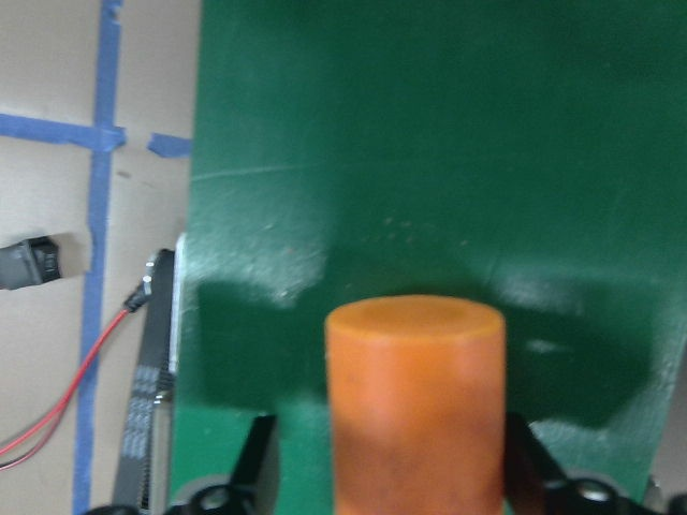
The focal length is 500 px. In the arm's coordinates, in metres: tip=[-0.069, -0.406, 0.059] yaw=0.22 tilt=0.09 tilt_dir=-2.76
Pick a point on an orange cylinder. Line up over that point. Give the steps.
Orange cylinder: pixel (415, 362)
Where the gripper would land: (385, 437)
Offset right in the image ≈ 0.009 m
Offset up in the image ≈ 0.039 m
Image right, in the arm's axes = (cos(yaw), sin(yaw)) = (cos(0.22), sin(0.22)) = (0.976, 0.218)
Image up, in the arm's axes = (-sin(yaw), cos(yaw)) = (-0.218, 0.976)
Move = offset right × image right + offset up × image up = 0.009 × (0.976, 0.218) + 0.039 × (-0.218, 0.976) = (0.000, 0.040) m
New position = tip + move = (-0.069, -0.406) + (0.000, 0.040) = (-0.069, -0.366) m
Length of the move = √(0.000² + 0.040²) = 0.040 m
Lined up before the move (within 0.02 m)? 0.040 ≥ 0.02, so no
